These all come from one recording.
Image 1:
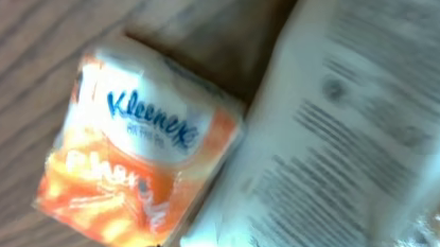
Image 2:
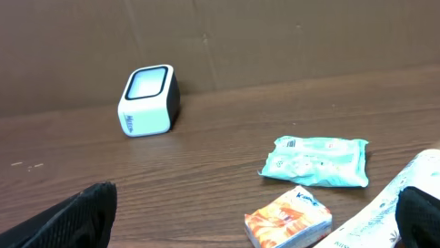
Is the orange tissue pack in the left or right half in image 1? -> left
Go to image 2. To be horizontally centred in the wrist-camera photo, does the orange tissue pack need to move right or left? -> left
